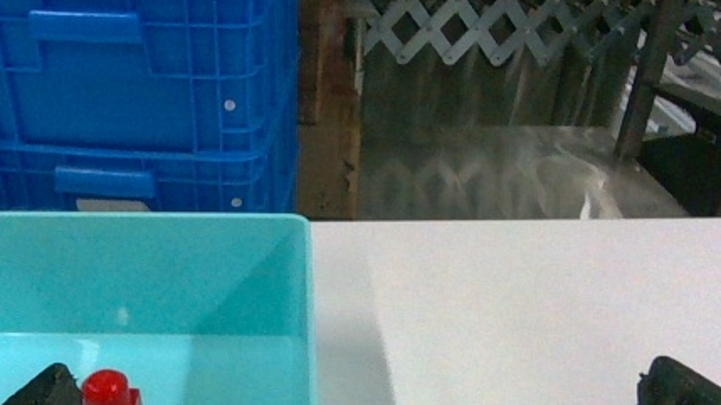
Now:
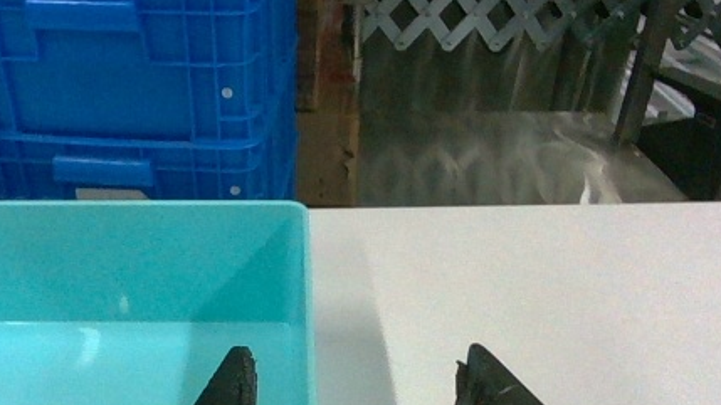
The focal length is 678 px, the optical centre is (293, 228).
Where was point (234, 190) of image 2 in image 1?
[235, 202]
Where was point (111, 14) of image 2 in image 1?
[115, 25]
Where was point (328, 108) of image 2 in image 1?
[330, 121]
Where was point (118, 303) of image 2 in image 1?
[118, 315]
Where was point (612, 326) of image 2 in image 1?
[615, 342]
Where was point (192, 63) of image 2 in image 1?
[195, 74]
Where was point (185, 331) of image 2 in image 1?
[185, 344]
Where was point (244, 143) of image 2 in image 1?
[246, 155]
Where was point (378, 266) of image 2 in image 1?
[380, 279]
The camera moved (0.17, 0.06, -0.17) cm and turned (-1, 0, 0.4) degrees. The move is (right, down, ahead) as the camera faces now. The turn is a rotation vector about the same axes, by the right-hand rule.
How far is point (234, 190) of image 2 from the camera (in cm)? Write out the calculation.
Match in image 1: (235, 202)
Lens distortion: small
With the camera's turn undone = (235, 202) rotated by (1, 0, -0.4) degrees = (235, 191)
Shift in x = 235 − 234 = 1 px, too small to triangulate
Depth ≈ 69.4 cm
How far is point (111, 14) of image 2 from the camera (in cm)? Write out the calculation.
Match in image 1: (115, 25)
Lens distortion: small
With the camera's turn undone = (115, 25) rotated by (1, 0, -0.4) degrees = (113, 13)
Shift in x = 113 − 111 = 2 px, too small to triangulate
Depth ≈ 59.7 cm
